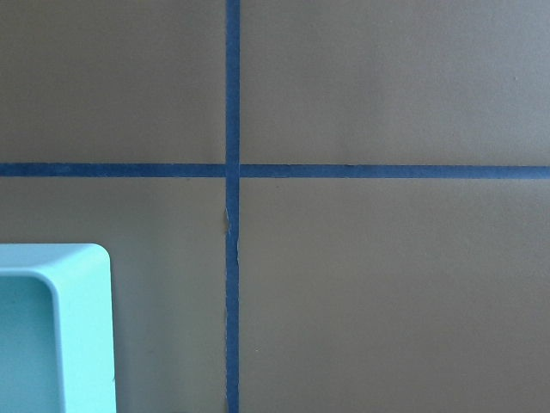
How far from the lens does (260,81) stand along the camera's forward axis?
0.947ft

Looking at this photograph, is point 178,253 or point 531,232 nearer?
point 178,253

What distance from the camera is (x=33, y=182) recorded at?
0.930 feet

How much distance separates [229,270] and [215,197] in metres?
0.057

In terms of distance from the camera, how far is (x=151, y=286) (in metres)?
0.298

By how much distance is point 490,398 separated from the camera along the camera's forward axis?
13.08 inches

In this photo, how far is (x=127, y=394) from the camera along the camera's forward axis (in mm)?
306

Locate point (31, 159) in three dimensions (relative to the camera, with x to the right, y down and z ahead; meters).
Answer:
(-0.174, -0.032, 0.281)

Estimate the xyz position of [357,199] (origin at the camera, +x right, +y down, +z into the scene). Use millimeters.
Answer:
(63, -5, 304)

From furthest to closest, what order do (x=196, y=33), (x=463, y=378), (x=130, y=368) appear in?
(x=463, y=378) → (x=130, y=368) → (x=196, y=33)

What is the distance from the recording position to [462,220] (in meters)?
0.313

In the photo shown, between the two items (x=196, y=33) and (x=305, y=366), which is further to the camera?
(x=305, y=366)

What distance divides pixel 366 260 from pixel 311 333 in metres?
0.072

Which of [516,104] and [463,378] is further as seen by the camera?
[463,378]

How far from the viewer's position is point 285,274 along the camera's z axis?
306mm

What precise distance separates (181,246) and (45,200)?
102 mm

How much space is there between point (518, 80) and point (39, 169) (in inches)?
14.28

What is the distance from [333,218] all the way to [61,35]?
0.764 feet

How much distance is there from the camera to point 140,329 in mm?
301

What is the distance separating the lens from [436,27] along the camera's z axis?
0.967 feet

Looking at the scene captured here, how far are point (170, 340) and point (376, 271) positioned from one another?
0.551 ft

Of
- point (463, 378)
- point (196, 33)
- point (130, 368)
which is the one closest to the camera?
point (196, 33)

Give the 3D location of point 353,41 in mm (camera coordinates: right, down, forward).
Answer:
(57, -120, 291)
